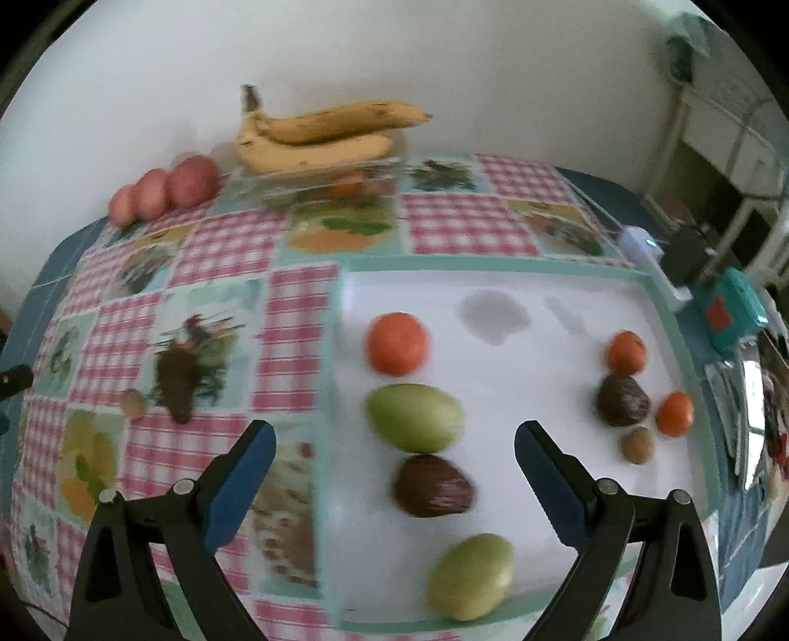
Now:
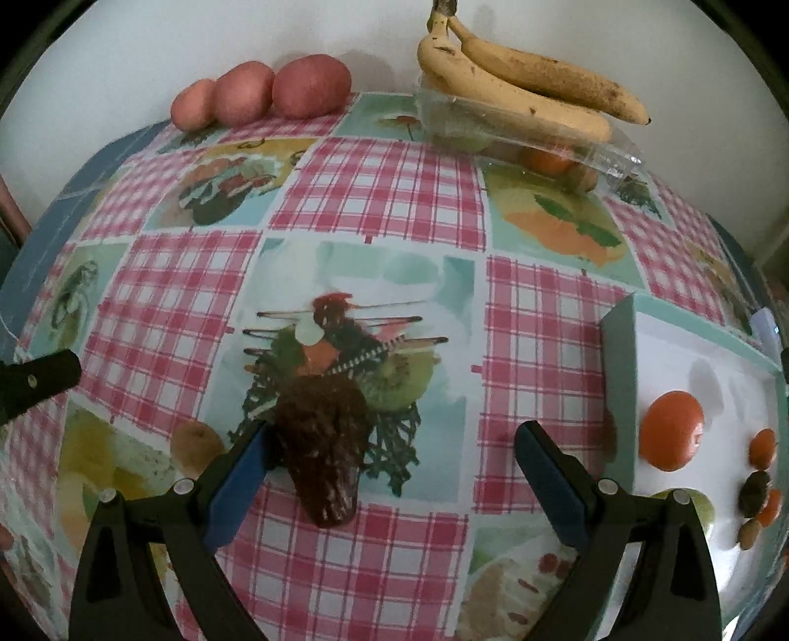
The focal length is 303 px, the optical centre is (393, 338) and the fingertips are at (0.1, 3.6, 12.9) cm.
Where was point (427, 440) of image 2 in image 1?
[230, 376]
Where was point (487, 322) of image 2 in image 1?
[267, 310]
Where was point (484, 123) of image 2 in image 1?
[286, 183]
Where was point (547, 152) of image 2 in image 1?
[333, 185]
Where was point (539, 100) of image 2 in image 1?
[318, 149]
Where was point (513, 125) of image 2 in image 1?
[301, 178]
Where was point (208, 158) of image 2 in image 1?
[136, 248]
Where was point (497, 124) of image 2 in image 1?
[292, 181]
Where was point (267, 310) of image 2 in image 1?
[165, 331]
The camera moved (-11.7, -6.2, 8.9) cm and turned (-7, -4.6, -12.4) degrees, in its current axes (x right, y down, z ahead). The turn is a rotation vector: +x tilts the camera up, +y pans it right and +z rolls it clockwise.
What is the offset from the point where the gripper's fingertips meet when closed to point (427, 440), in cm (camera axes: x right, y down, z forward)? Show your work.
Same point in image 1: (230, 376)
Lens distortion: too large to triangulate
Estimated depth ≈ 11.6 cm
Right of the camera ≈ 1.4 cm
Down from the camera ≈ 4.1 cm
Offset = (right, down, depth) - fingertips = (1.4, 4.1, 11.6) - (0.1, 3.6, 12.9) = (1.3, 0.5, -1.3) cm
Is that point where the fingertips would close? yes
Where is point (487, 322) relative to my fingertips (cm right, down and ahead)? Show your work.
Same point in image 1: (267, 310)
Lens distortion: too large to triangulate
Estimated depth ≈ 13.7 cm
Right of the camera ≈ 4.4 cm
Down from the camera ≈ -0.8 cm
Offset = (right, down, depth) - fingertips = (4.4, -0.8, 13.7) - (0.1, 3.6, 12.9) = (4.3, -4.4, 0.8) cm
Is that point where the fingertips would close? no
